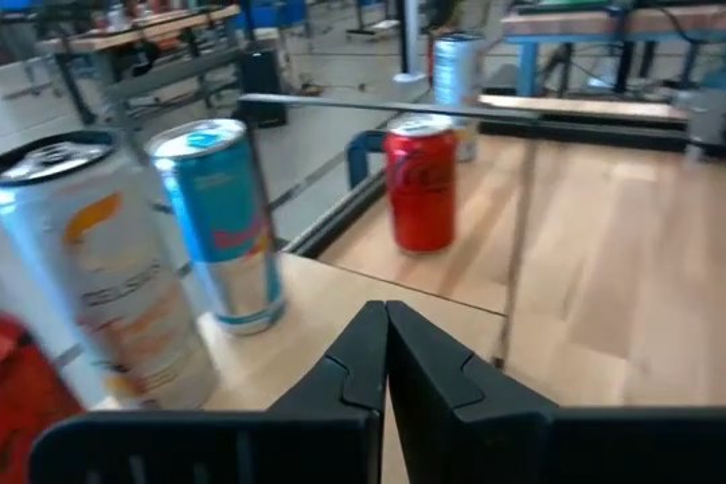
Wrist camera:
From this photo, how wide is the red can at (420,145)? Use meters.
0.06m
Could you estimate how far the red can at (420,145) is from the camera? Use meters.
0.37m
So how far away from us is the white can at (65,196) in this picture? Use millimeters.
167mm
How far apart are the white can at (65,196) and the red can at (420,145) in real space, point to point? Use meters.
0.27m
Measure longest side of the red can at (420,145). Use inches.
5in
